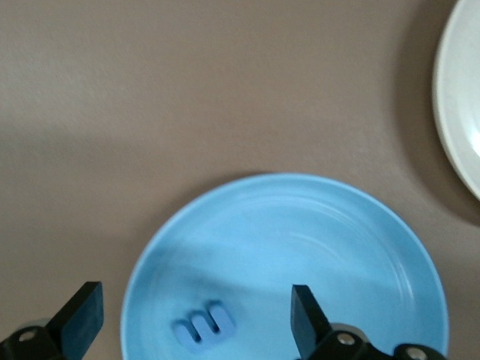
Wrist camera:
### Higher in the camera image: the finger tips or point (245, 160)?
point (245, 160)

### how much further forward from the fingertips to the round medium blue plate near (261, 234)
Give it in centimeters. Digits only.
4.4

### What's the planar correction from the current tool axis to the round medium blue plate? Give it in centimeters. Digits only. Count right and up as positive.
(+3.9, +2.2)

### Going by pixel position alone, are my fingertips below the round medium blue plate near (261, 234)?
yes

